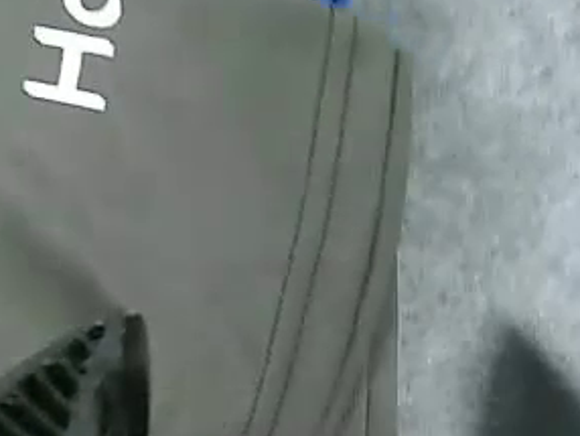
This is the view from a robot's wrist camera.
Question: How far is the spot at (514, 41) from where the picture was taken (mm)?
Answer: 360 mm

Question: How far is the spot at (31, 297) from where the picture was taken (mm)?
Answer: 240 mm

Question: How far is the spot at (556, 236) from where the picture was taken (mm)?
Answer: 360 mm

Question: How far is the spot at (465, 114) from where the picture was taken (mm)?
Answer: 354 mm

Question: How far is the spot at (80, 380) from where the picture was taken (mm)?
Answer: 114 mm

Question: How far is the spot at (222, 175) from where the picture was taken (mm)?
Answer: 259 mm

